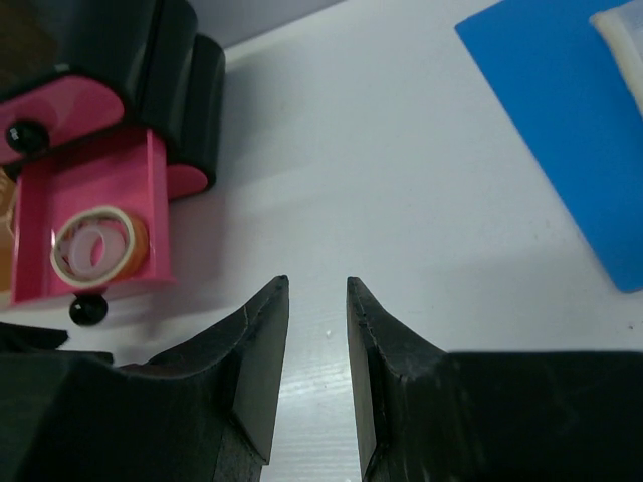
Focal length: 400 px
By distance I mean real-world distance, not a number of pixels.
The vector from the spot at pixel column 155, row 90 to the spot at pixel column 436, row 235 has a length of 0.286 m.
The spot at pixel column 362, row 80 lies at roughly 0.433 m from the camera.
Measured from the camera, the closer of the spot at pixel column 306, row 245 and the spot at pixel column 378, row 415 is the spot at pixel column 378, row 415.
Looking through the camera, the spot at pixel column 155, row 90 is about 0.362 m away.
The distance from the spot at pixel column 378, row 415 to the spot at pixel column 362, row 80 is 0.422 m.
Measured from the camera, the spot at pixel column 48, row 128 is 0.339 m away.
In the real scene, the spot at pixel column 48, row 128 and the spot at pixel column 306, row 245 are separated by 0.248 m, point to point.
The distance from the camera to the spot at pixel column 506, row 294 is 0.292 m.
